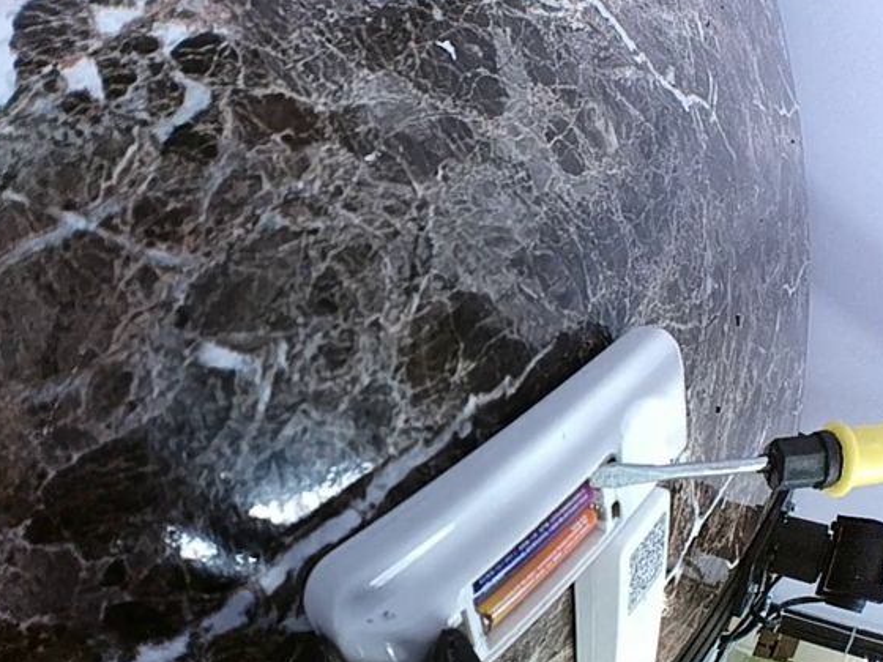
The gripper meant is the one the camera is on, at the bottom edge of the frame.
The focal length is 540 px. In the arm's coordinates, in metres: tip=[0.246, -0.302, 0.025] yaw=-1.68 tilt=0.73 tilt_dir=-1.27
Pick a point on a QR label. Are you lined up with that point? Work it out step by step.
QR label: pixel (647, 563)
Going straight down, the gripper lands at: (385, 654)
Error right in the image ~ 0.104 m
Error up in the image ~ -0.020 m, after correcting for the viewing angle (in raw pixels, the point is above the landing spot)
Image right, in the arm's axes = (cos(yaw), sin(yaw)) = (cos(-1.68), sin(-1.68)) = (-0.109, -0.994)
Image up, in the arm's axes = (-sin(yaw), cos(yaw)) = (0.994, -0.109)
Move = error right * image right + error up * image up = 0.104 * (-0.109, -0.994) + (-0.020) * (0.994, -0.109) = (-0.031, -0.101) m
New position = tip + move = (0.246, -0.302) + (-0.031, -0.101) = (0.215, -0.403) m
Distance to move = sqrt((-0.031)**2 + (-0.101)**2) = 0.106 m
Lined up (within 0.02 m)? 0.106 >= 0.02, so no
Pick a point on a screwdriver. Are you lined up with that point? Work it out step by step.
Screwdriver: pixel (839, 459)
Going straight down, the gripper lands at: (385, 654)
Error right in the image ~ 0.092 m
Error up in the image ~ 0.028 m
Image right, in the arm's axes = (cos(yaw), sin(yaw)) = (cos(-1.68), sin(-1.68)) = (-0.109, -0.994)
Image up, in the arm's axes = (-sin(yaw), cos(yaw)) = (0.994, -0.109)
Move = error right * image right + error up * image up = 0.092 * (-0.109, -0.994) + 0.028 * (0.994, -0.109) = (0.018, -0.095) m
New position = tip + move = (0.246, -0.302) + (0.018, -0.095) = (0.264, -0.397) m
Distance to move = sqrt(0.018**2 + (-0.095)**2) = 0.097 m
Lined up (within 0.02 m)? 0.097 >= 0.02, so no
